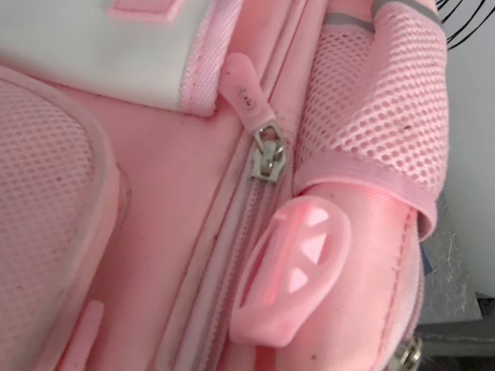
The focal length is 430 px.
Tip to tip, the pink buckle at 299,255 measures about 3.6 cm.
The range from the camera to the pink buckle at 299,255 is 10.0 cm.
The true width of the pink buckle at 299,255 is 2.0 cm.
